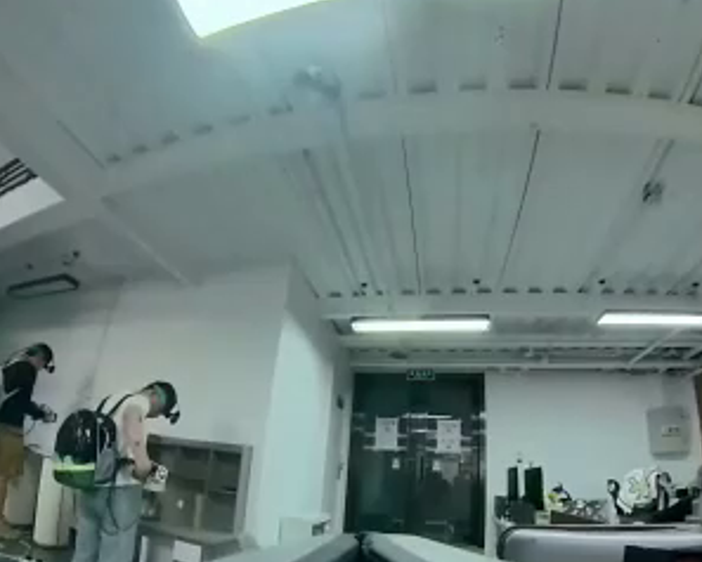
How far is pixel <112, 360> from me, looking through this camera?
3.062 m
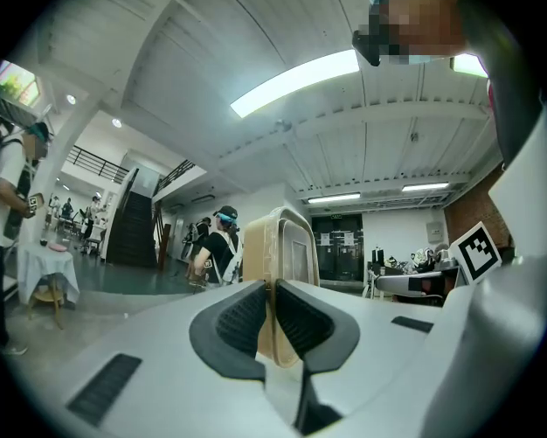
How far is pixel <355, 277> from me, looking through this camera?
4.167 m
